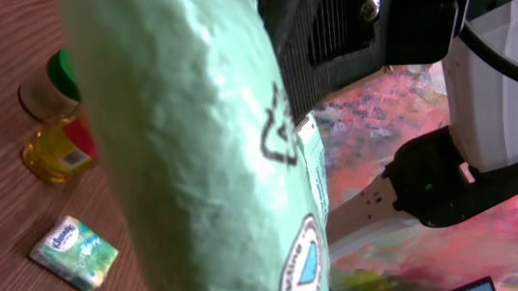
Sliding the barcode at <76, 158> straight sideways out of the frame, which way is the shorter trip, left or right?
A. left
B. right
Answer: A.
If the items were numbered upward starting from the bottom of the picture, which of the barcode or the pale green packet at <72, 250> gets the larger number?
A. the barcode
B. the pale green packet
Answer: A.
